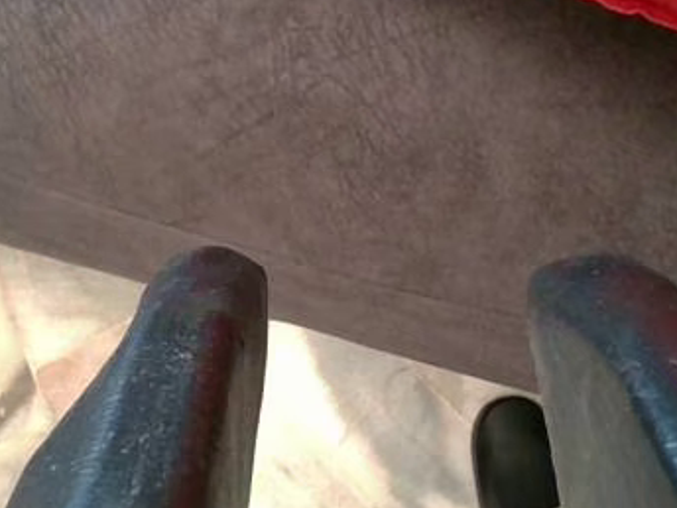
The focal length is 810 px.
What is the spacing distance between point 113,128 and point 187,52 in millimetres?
41

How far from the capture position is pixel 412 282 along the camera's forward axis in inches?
9.95

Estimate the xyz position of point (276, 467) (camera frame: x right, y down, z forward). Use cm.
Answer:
(-5.2, 17.7, 66.5)

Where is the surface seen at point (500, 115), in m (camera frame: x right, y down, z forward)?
(0.044, -0.038, 0.217)

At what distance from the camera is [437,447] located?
0.650 m

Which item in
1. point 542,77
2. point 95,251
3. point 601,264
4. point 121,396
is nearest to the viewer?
point 121,396

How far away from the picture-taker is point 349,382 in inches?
26.25

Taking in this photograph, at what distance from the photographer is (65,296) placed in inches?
28.06

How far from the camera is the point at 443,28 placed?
0.708ft

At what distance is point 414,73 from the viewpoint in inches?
8.64

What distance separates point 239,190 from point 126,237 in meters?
0.061

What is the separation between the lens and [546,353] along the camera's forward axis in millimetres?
94

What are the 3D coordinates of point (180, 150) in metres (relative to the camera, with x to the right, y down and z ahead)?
(-0.050, -0.033, 0.252)

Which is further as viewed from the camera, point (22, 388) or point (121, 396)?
point (22, 388)

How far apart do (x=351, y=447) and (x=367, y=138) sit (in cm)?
47.1

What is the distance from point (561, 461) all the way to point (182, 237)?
205 mm

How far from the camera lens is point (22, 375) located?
27.83 inches

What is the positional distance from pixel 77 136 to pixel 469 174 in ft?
0.426

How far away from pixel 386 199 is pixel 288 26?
58 millimetres

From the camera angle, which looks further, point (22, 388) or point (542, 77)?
point (22, 388)

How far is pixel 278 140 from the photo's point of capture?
23.8 centimetres

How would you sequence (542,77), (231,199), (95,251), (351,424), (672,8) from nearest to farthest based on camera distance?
1. (672,8)
2. (542,77)
3. (231,199)
4. (95,251)
5. (351,424)

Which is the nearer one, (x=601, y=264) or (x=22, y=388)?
(x=601, y=264)
